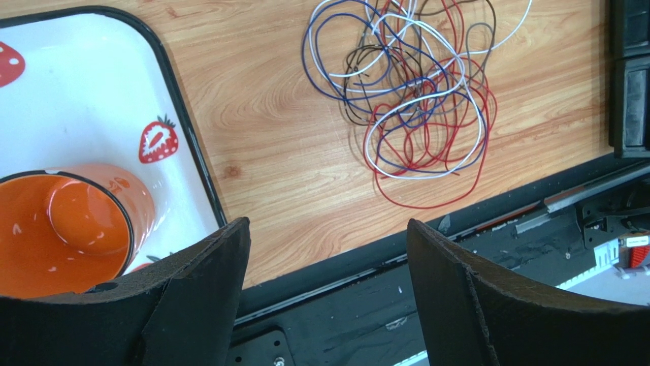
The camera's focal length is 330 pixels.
Operator: left/right distance from the fingertips to the strawberry-print tray located at (x=93, y=110)
I need it in m. Return JSON. Count right as positive.
Robot: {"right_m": -0.192}
Operator: Am I to the right of the orange cup located at (x=77, y=214), meaning I should slide left? Return JSON.
Robot: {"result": true}
Operator: Depth to the orange cup located at (x=77, y=214), please. I need it in m. Return JSON.
Robot: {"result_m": 0.269}
Operator: Does the TCP fall short of the strawberry-print tray located at (x=93, y=110) after 0.2 metres along its heading? Return JSON.
Robot: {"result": false}
